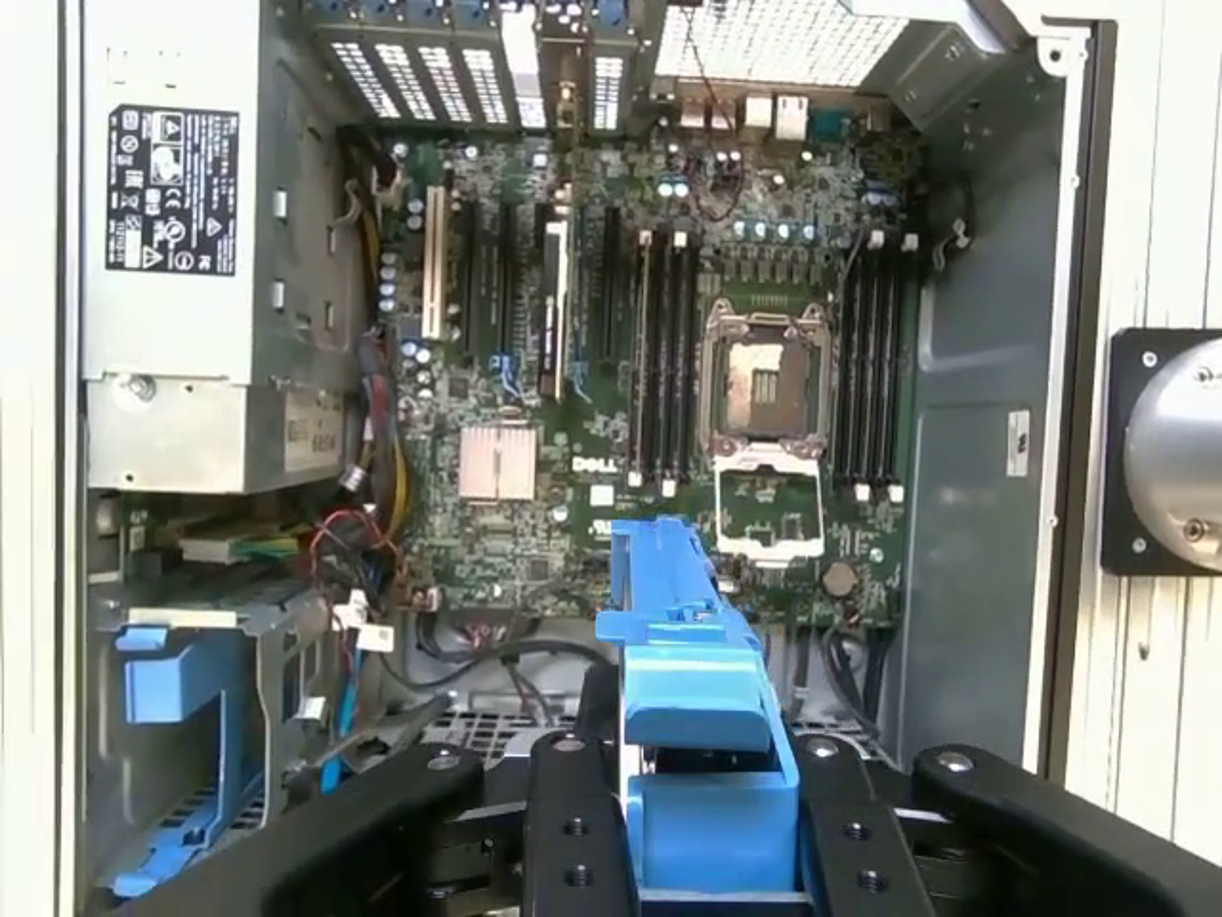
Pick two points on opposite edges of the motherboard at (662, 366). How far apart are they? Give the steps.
Real size ≈ 31.0 cm
Endpoints: (397, 357), (908, 376)
Size in pixels = sqrt((908 - 397)^2 + (376 - 357)^2) = 511 px
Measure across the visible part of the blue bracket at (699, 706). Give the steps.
Real size ≈ 2.2 cm
Endpoints: (625, 718), (774, 695)
Size in pixels = sqrt((774 - 625)^2 + (718 - 695)^2) = 151 px
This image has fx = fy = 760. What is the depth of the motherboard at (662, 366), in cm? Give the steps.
Distance from the camera = focal length * real size / size in pixels = 760 * 31.0 / 511 = 46.1 cm
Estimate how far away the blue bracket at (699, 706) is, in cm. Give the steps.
Distance from the camera = focal length * real size / size in pixels = 760 * 2.2 / 151 = 11.1 cm
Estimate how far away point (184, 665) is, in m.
0.32
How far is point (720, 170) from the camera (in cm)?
45.1
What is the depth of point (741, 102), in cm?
43.0
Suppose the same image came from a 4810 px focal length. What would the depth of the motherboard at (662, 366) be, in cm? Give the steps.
Distance from the camera = focal length * real size / size in pixels = 4810 * 31.0 / 511 = 291.8 cm
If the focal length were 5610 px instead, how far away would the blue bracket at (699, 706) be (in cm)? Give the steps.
Distance from the camera = focal length * real size / size in pixels = 5610 * 2.2 / 151 = 81.7 cm
